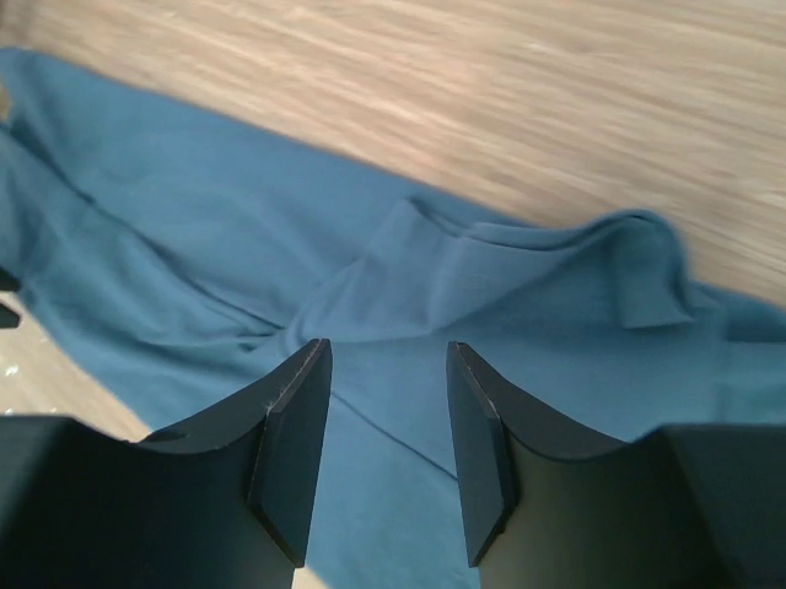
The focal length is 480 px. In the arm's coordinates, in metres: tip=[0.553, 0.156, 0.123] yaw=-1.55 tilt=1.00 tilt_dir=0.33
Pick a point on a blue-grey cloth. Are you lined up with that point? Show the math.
Blue-grey cloth: at (181, 242)
Going straight down, the gripper lands at: (475, 340)
Error right in the image ≈ -0.207 m
Error up in the image ≈ 0.062 m
Image right, in the arm's axes = (cos(yaw), sin(yaw)) = (cos(-1.55), sin(-1.55)) = (0.021, -1.000)
Image up, in the arm's axes = (-sin(yaw), cos(yaw)) = (1.000, 0.021)
Move = error right * image right + error up * image up = -0.207 * (0.021, -1.000) + 0.062 * (1.000, 0.021) = (0.058, 0.208) m
New position = tip + move = (0.553, 0.156) + (0.058, 0.208) = (0.611, 0.364) m
Distance to move = sqrt(0.058^2 + 0.208^2) = 0.216 m
Lined up (within 0.02 m)? 0.216 >= 0.02, so no
